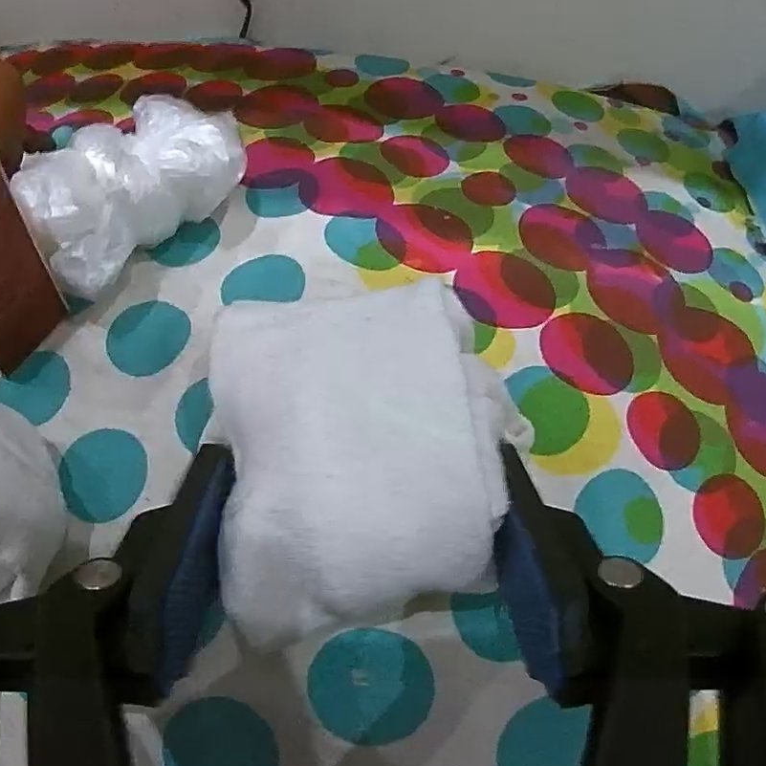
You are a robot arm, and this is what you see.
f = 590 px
> need width of the white cloth at pixel (371, 489)
Tell me briefly.
Just about 1.8in.
> Distance of the white cloth at pixel (371, 489) from the lens? Tell me briefly.
3.7in, roughly.
